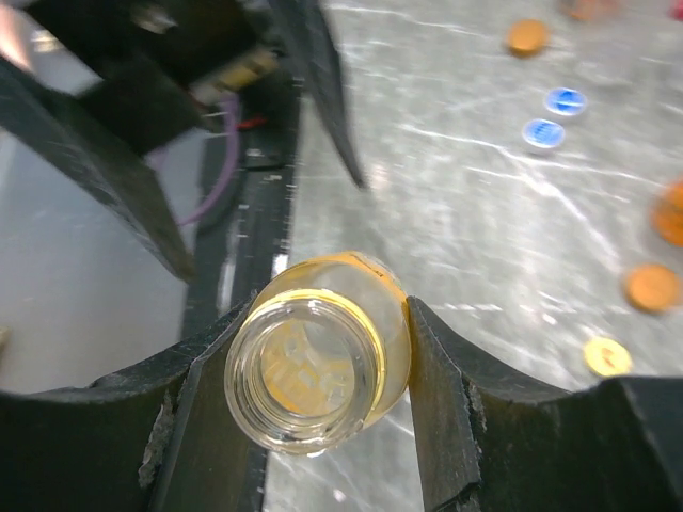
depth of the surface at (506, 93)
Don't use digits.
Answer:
seventeen inches
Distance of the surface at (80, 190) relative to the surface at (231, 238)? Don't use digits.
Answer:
ten inches
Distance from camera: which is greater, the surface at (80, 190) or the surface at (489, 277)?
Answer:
the surface at (80, 190)
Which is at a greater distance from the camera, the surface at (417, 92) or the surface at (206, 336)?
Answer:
the surface at (417, 92)
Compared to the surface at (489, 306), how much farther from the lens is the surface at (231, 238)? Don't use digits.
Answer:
four inches
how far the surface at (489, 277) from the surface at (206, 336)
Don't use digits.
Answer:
thirteen inches
